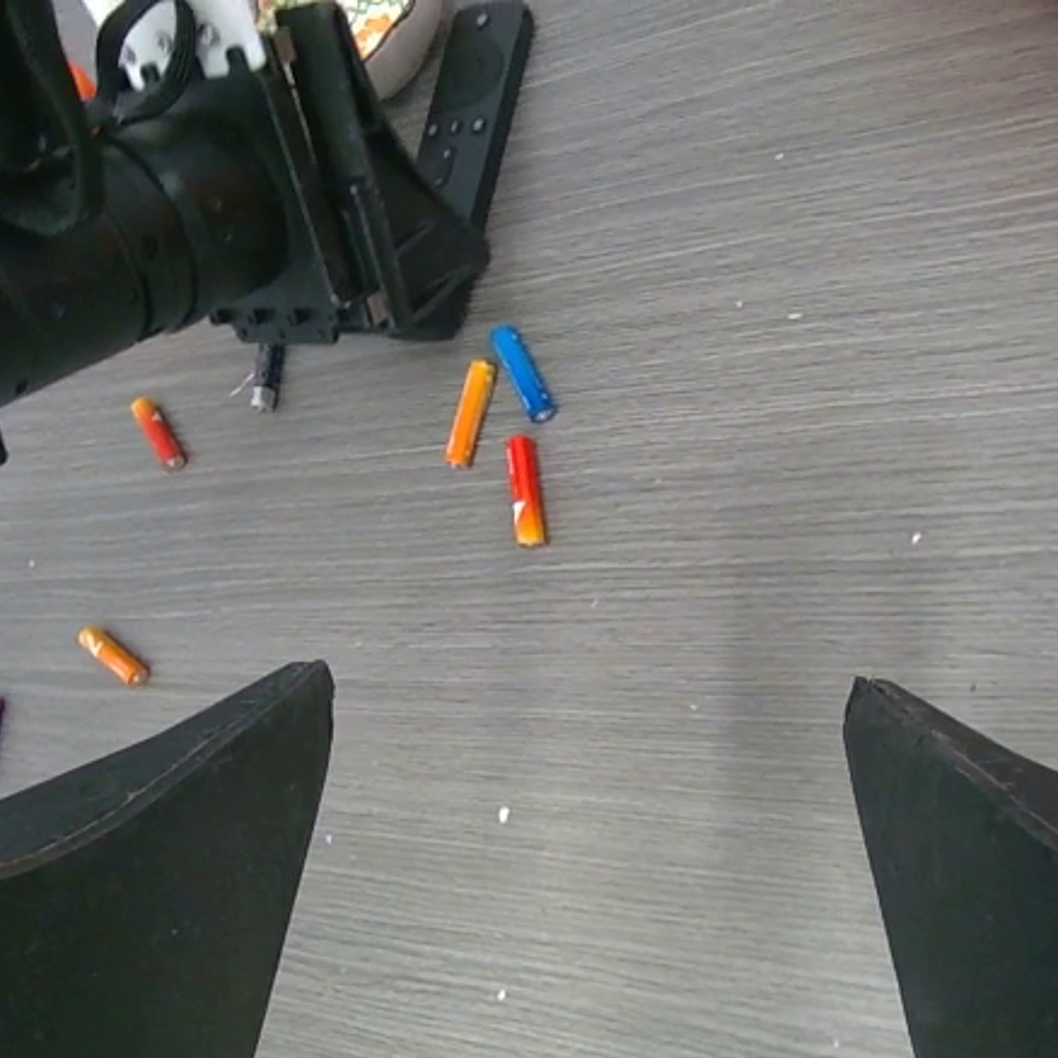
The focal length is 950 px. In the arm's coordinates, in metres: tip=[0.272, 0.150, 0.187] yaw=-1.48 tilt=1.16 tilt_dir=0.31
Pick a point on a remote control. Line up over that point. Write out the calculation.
Remote control: at (467, 126)
Spot straight below the gripper: (833, 748)
Error right in the picture ~ -0.134 m
Error up in the picture ~ 0.257 m
Picture right, in the arm's axes = (cos(yaw), sin(yaw)) = (cos(-1.48), sin(-1.48)) = (0.091, -0.996)
Picture up, in the arm's axes = (-sin(yaw), cos(yaw)) = (0.996, 0.091)
Move = error right * picture right + error up * picture up = -0.134 * (0.091, -0.996) + 0.257 * (0.996, 0.091) = (0.244, 0.157) m
Target = tip + move = (0.272, 0.150) + (0.244, 0.157) = (0.516, 0.307) m
Distance to move = sqrt(0.244**2 + 0.157**2) = 0.290 m
Already lined up (within 0.02 m)? 0.290 >= 0.02, so no
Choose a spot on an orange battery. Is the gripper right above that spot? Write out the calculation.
Orange battery: at (484, 375)
Spot straight below the gripper: (833, 748)
Error right in the picture ~ -0.126 m
Error up in the picture ~ 0.146 m
Picture right, in the arm's axes = (cos(yaw), sin(yaw)) = (cos(-1.48), sin(-1.48)) = (0.091, -0.996)
Picture up, in the arm's axes = (-sin(yaw), cos(yaw)) = (0.996, 0.091)
Move = error right * picture right + error up * picture up = -0.126 * (0.091, -0.996) + 0.146 * (0.996, 0.091) = (0.134, 0.139) m
Target = tip + move = (0.272, 0.150) + (0.134, 0.139) = (0.406, 0.289) m
Distance to move = sqrt(0.134**2 + 0.139**2) = 0.193 m
Lined up (within 0.02 m)? 0.193 >= 0.02, so no
